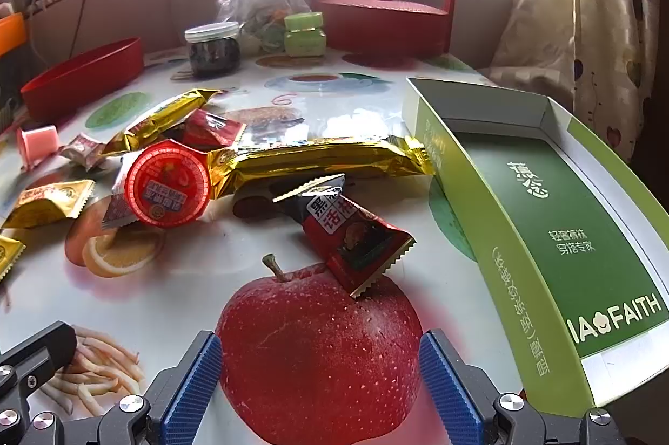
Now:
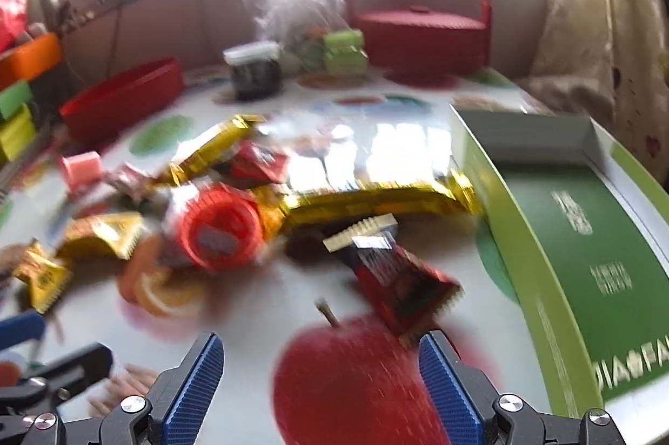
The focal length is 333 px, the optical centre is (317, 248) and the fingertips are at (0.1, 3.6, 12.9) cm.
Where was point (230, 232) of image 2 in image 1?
[177, 188]
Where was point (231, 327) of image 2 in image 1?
[175, 285]
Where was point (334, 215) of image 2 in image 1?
[284, 172]
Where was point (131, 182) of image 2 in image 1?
[85, 150]
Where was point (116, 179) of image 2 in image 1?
[70, 148]
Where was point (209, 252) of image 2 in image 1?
[156, 208]
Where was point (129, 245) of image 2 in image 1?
[78, 206]
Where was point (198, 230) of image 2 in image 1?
[144, 186]
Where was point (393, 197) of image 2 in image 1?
[344, 156]
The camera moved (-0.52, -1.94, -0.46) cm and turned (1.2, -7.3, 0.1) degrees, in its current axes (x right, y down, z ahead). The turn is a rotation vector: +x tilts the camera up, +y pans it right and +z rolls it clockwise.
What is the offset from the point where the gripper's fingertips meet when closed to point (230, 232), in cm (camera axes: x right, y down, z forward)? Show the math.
Same point in image 1: (177, 188)
Lens distortion: too large to triangulate
Depth by eye ≈ 17.5 cm
Right of the camera = (x - centre x) * depth / focal length = (230 - 317) * 17.5 / 333 = -4.6 cm
Down from the camera = (y - centre y) * depth / focal length = (232 - 248) * 17.5 / 333 = -0.8 cm
Offset = (right, down, depth) - fingertips = (-4.6, -0.8, 17.5) - (0.1, 3.6, 12.9) = (-4.7, -4.4, 4.6) cm
Between the fingers? no
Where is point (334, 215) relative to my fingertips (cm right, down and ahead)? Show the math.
Same point in image 1: (284, 172)
Lens distortion: small
Corrected for the turn = (284, 172) rotated by (-1.2, 7.3, -0.1) degrees = (326, 180)
Shift in y = 180 - 215 = -35 px
Pixels from centre = 180 - 248 = -68 px
Depth = (focal length * move down - pixels from centre * move ahead) / shift = (333 * (-1.94) - (-68) * (-0.46)) / (-35) = (-646.02 - 31.28) / (-35) = -677.3 / (-35) = 19.4 cm
Right of the camera = (x - centre x) * depth / focal length = (334 - 317) * 19.4 / 333 = 1.0 cm
Down from the camera = (y - centre y) * depth / focal length = (215 - 248) * 19.4 / 333 = -1.9 cm
Offset = (right, down, depth) - fingertips = (1.0, -1.9, 19.4) - (0.1, 3.6, 12.9) = (0.9, -5.5, 6.5) cm
Between the fingers? no
